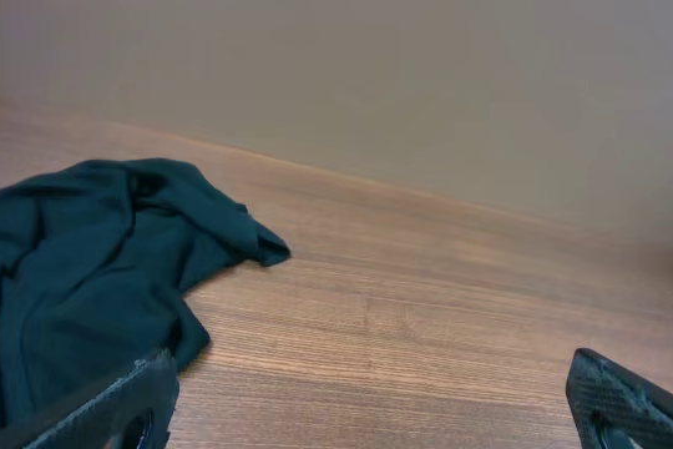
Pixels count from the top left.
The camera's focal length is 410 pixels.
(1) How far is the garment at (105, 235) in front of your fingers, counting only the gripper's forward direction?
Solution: It's 216 mm.
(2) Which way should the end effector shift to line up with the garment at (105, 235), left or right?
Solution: Looks like left.
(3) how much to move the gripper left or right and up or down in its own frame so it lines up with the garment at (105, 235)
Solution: It's 218 mm to the left and 78 mm down.
